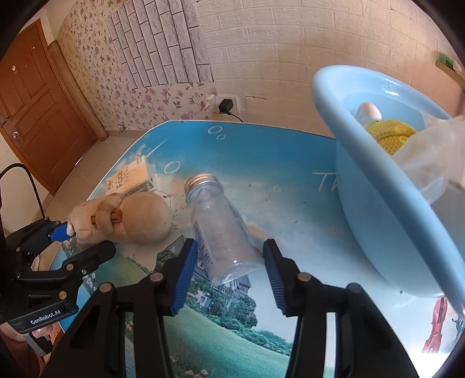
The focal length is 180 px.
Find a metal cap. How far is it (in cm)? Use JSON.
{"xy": [199, 179], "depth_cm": 14.0}
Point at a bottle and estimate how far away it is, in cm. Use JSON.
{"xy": [230, 256], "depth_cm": 10.2}
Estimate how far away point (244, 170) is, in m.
0.18
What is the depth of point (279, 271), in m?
0.08
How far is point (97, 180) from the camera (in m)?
1.15
